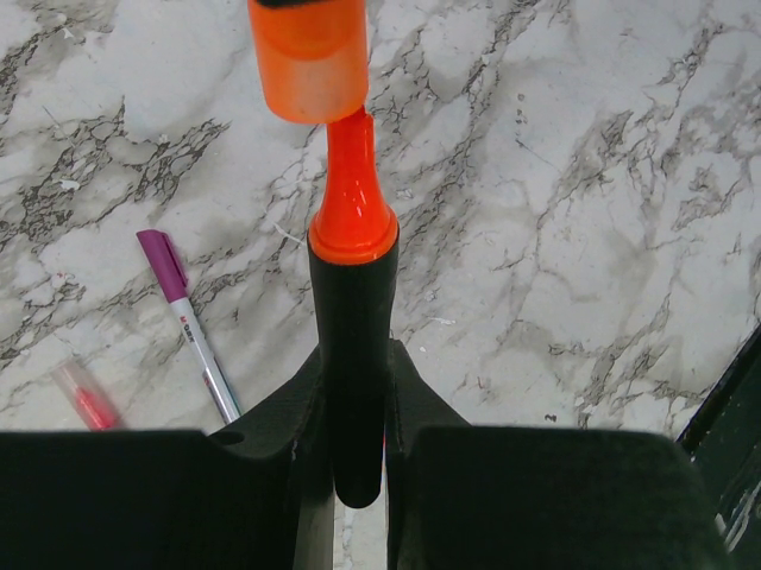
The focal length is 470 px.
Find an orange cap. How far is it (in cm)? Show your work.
Location: (310, 44)
Opposite edges: (258, 61), (366, 61)
Apparent size = 366 - 258 = 108 px
Real size ≈ 1.4 cm
Distance = focal length * real size / apparent size = 470 * 1.4 / 108 = 6.1 cm
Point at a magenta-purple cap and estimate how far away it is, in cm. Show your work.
Location: (157, 246)
Opposite edges: (149, 229), (181, 298)
Apparent size = sqrt((181 - 149)^2 + (298 - 229)^2) = 76 px
Real size ≈ 4.1 cm
Distance = focal length * real size / apparent size = 470 * 4.1 / 76 = 25.4 cm
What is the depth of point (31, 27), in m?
0.252
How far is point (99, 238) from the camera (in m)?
0.252
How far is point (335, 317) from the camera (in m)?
0.086
